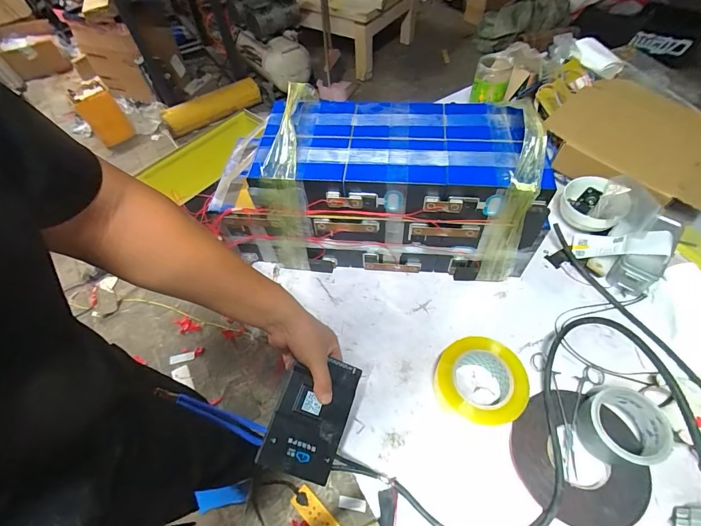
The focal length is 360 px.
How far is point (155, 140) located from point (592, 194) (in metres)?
2.28

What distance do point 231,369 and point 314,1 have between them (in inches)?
78.76

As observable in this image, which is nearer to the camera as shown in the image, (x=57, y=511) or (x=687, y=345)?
(x=57, y=511)

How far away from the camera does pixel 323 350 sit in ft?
1.68

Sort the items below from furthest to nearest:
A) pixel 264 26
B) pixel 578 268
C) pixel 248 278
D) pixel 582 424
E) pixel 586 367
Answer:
pixel 264 26
pixel 578 268
pixel 586 367
pixel 582 424
pixel 248 278

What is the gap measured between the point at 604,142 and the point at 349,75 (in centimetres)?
177.4

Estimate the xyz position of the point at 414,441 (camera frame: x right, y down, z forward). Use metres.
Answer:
(0.095, 0.265, 0.533)

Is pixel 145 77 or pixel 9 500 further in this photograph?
pixel 145 77

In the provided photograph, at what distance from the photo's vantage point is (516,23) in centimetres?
212.4

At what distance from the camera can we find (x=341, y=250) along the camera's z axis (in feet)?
2.19

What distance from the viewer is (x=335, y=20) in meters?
2.06

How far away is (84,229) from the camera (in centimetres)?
32.9

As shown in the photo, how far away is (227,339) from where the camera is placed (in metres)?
1.42

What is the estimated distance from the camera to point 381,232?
0.61 m

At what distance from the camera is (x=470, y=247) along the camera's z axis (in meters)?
0.62

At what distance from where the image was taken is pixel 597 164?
30.21 inches

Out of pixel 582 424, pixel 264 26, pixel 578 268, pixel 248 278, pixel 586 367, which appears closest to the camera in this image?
pixel 248 278

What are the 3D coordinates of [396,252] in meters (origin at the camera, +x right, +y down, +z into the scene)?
(0.084, -0.019, 0.653)

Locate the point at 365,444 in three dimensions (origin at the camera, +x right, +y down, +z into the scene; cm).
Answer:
(2.3, 27.1, 53.6)

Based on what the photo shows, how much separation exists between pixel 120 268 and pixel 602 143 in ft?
3.05

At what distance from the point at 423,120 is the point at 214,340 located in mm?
1181

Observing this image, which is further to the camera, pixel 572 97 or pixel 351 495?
pixel 351 495

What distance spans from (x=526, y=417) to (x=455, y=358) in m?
0.13
